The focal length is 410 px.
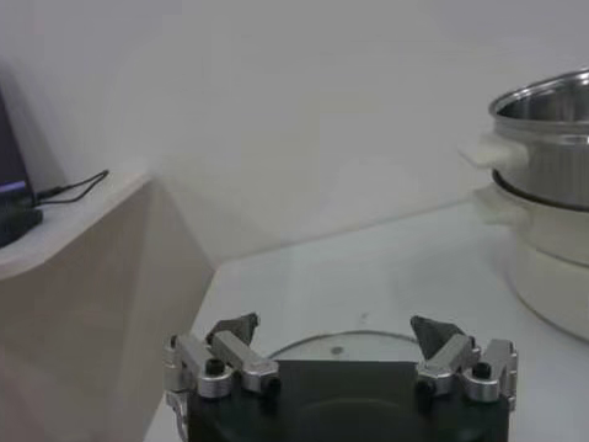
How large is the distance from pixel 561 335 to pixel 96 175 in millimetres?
736

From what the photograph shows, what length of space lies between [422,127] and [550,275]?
376 mm

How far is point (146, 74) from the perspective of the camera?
680mm

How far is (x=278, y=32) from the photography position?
0.645 meters

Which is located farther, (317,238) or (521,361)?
(317,238)

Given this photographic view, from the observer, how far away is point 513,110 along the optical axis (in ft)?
1.506

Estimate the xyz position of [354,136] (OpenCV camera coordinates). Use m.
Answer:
(0.105, -0.147, 0.697)

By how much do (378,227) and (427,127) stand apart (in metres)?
0.195

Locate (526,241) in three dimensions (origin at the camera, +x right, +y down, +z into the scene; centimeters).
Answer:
(24.0, 2.2, 40.0)

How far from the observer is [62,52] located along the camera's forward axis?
2.211 ft

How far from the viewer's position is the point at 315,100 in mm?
680

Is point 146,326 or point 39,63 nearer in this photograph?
point 39,63

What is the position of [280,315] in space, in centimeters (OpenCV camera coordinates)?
(-1.8, 13.3, 57.0)

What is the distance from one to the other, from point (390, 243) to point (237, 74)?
0.375 meters

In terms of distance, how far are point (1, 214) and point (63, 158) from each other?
250 millimetres

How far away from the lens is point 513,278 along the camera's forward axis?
45.7 centimetres

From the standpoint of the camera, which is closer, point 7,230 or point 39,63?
point 7,230

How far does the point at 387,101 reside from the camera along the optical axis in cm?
67.5

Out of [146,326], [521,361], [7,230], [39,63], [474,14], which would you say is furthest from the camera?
[146,326]

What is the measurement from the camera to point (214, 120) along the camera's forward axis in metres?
0.701

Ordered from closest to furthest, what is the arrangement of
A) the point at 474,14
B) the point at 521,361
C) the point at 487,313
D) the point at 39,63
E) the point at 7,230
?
the point at 521,361 < the point at 487,313 < the point at 7,230 < the point at 474,14 < the point at 39,63

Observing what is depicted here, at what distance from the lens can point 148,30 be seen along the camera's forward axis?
655 mm

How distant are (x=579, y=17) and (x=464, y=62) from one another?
193 mm
